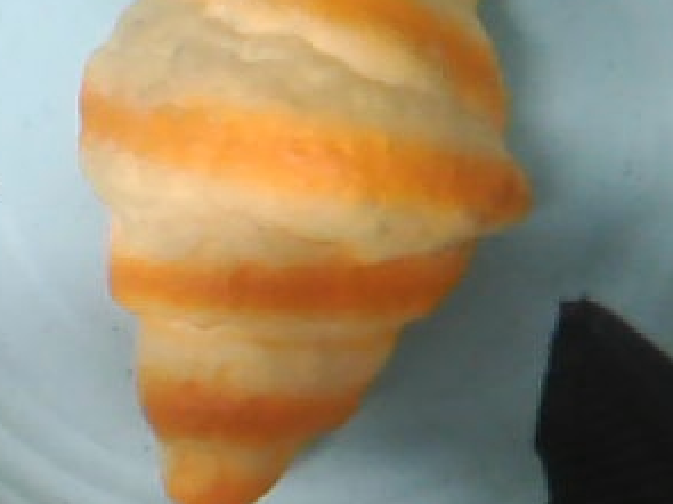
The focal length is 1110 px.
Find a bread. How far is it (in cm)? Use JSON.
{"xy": [295, 158], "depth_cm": 18.1}
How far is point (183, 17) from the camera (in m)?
0.194
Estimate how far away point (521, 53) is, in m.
0.227
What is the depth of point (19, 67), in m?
0.224
